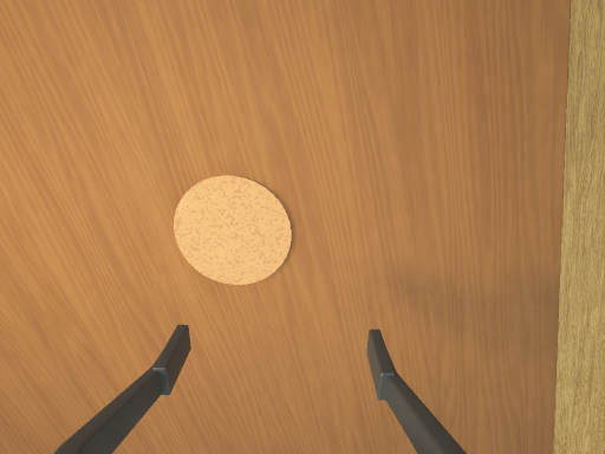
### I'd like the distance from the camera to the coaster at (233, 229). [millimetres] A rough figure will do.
284

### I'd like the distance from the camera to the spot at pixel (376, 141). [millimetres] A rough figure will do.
256

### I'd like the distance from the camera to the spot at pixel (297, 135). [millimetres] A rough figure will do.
257

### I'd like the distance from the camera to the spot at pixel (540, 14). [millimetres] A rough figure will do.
221

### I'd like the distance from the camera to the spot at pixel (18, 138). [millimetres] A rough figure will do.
267

